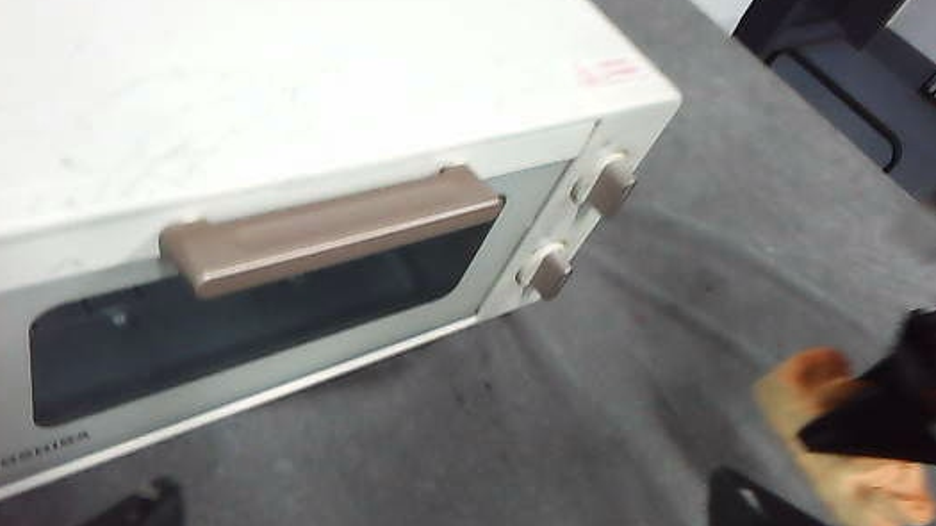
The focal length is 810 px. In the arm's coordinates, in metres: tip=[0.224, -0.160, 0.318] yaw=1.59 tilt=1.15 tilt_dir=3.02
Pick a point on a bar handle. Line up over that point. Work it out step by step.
Bar handle: at (332, 227)
Going straight down, the gripper lands: below the picture
Offset right in the picture ≈ -0.016 m
Offset up in the picture ≈ 0.160 m
Picture right, in the arm's axes = (cos(yaw), sin(yaw)) = (cos(1.59), sin(1.59)) = (-0.019, 1.000)
Picture up, in the arm's axes = (-sin(yaw), cos(yaw)) = (-1.000, -0.019)
Move = offset right · picture right + offset up · picture up = -0.016 · (-0.019, 1.000) + 0.160 · (-1.000, -0.019) = (-0.160, -0.019) m
Target = tip + move = (0.224, -0.160) + (-0.160, -0.019) = (0.064, -0.179) m
Distance to move = √((-0.160)² + (-0.019)²) = 0.161 m
Lined up before the move (within 0.02 m)? 0.161 ≥ 0.02, so no
